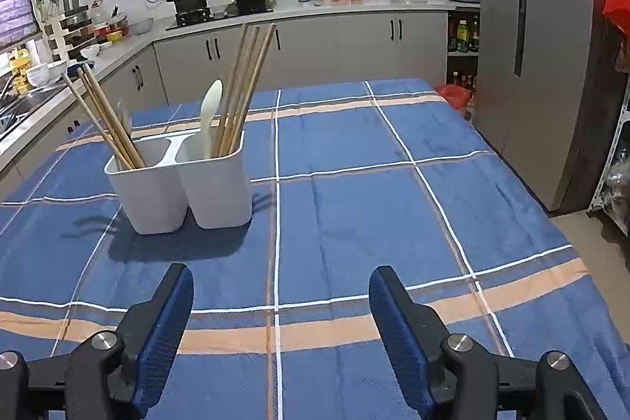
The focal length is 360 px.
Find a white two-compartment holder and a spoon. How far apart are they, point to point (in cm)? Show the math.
White two-compartment holder: pixel (175, 178), depth ≈ 35.0 cm
Spoon: pixel (210, 102), depth ≈ 38.2 cm
Gap in the image plane ≈ 8.9 cm
Depth gap = 38.2 − 35.0 = 3.2 cm
Distance = √(gap in the image plane² + depth gap²) = √(8.9² + 3.2²) = 9.5 cm
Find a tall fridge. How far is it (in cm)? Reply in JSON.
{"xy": [529, 69], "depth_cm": 130.8}
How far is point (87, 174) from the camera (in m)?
0.55
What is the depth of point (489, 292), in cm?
26.8
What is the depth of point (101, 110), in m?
0.39
